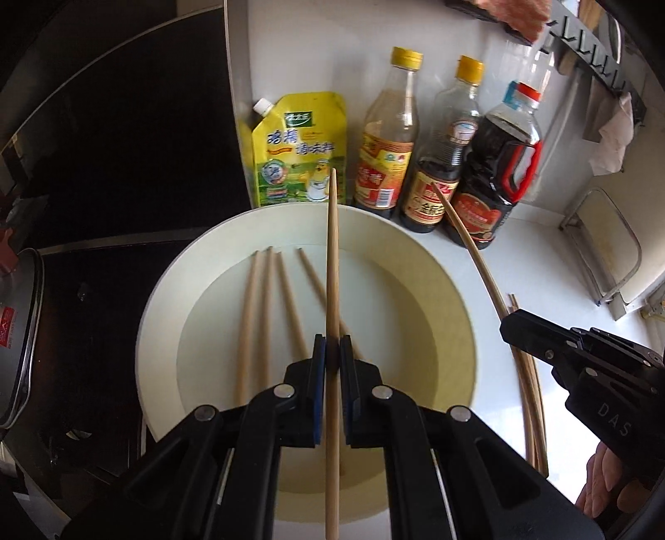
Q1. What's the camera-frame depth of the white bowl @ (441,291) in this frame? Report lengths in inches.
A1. 9.1

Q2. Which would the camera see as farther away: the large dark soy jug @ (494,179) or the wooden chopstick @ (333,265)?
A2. large dark soy jug

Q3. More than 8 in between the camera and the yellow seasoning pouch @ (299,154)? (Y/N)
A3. Y

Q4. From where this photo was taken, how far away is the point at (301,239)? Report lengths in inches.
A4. 11.6

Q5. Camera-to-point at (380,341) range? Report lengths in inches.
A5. 9.5

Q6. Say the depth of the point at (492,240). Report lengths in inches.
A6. 14.6

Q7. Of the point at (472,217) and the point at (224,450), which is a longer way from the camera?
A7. point at (472,217)

